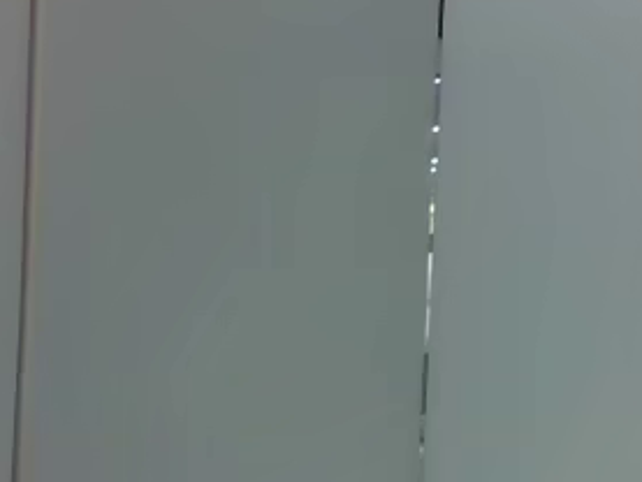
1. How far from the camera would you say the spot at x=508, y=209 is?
~38.3 inches.
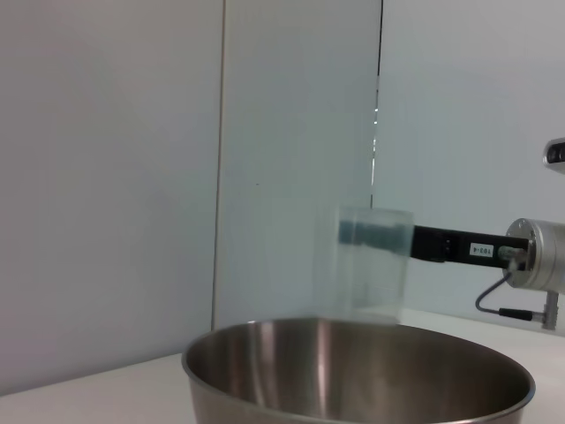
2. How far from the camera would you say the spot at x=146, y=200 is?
~23.5 inches.
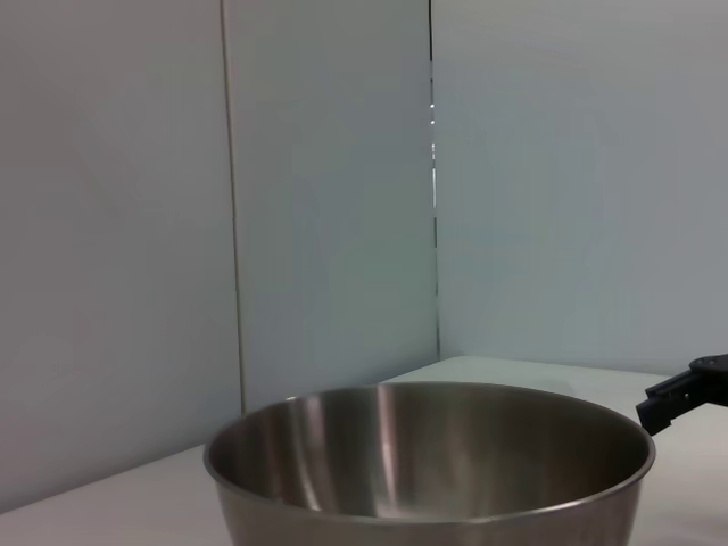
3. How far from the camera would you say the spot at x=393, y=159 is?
~35.3 inches.
